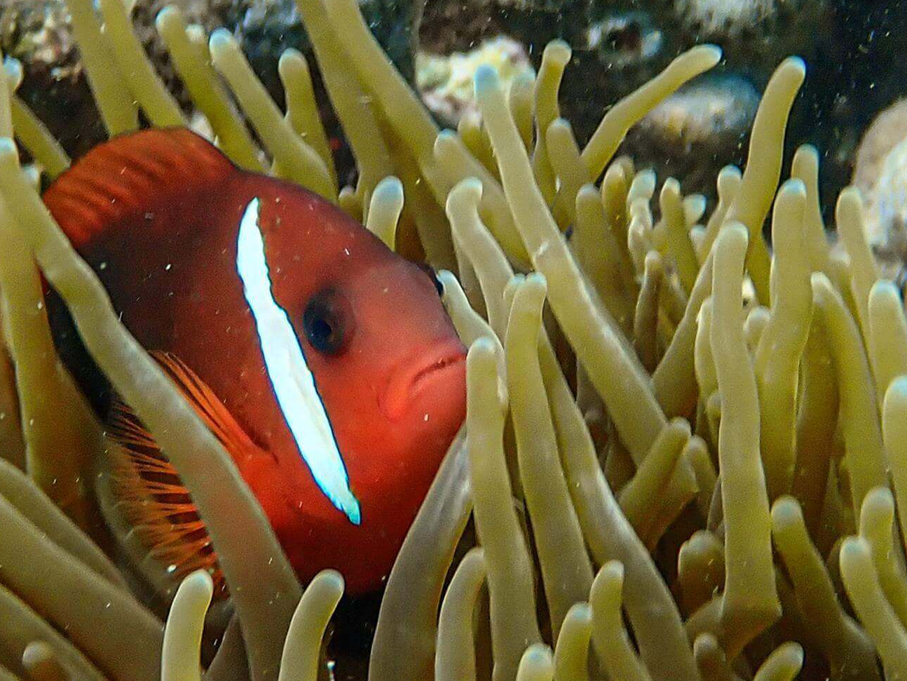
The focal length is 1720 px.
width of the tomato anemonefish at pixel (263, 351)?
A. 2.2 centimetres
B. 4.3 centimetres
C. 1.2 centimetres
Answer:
B.
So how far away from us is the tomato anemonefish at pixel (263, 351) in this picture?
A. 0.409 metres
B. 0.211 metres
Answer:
B.
